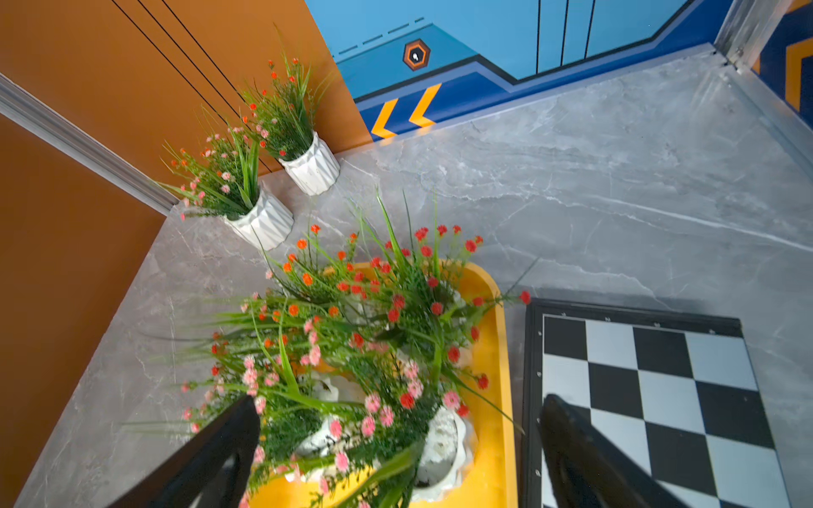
tool tip to the black-and-white chequered board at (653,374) = 10.2 in.
